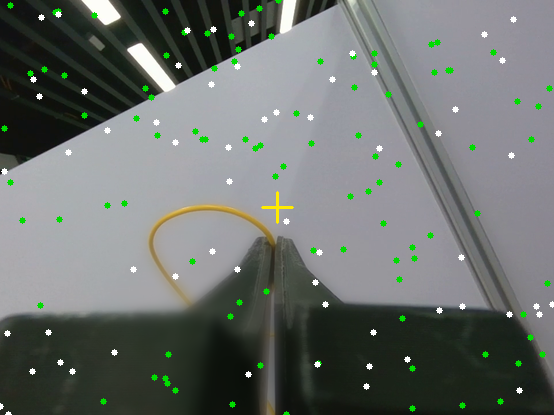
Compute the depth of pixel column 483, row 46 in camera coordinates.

18 inches.

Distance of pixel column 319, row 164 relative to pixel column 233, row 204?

5 inches.

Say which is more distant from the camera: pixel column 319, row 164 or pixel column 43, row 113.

Pixel column 43, row 113.

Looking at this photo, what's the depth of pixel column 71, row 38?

72 inches.

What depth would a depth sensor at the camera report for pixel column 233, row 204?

20 inches.

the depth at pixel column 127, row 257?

20 inches.

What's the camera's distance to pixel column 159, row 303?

20 inches.

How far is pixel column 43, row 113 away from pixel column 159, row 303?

92 inches.

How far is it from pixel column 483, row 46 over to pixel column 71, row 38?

78 inches.

